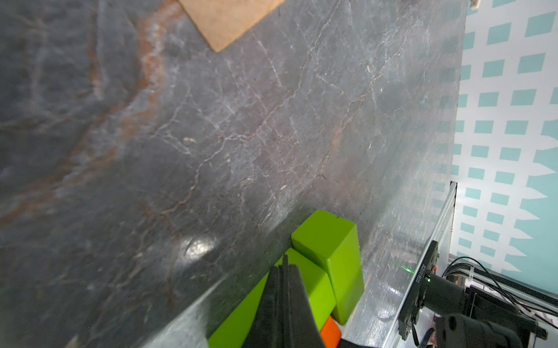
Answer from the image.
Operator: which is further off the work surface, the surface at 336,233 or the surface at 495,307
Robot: The one that's higher is the surface at 495,307.
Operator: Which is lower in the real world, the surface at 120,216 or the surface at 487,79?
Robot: Of the surface at 120,216 and the surface at 487,79, the surface at 120,216 is lower.
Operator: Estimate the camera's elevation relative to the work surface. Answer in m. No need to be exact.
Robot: The camera is 0.08 metres above the work surface.
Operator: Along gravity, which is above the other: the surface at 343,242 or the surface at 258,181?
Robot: The one that's higher is the surface at 343,242.
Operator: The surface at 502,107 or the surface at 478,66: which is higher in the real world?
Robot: Of the surface at 502,107 and the surface at 478,66, the surface at 502,107 is higher.
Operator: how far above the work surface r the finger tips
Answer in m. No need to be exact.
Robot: The fingertips are 0.02 metres off the work surface.
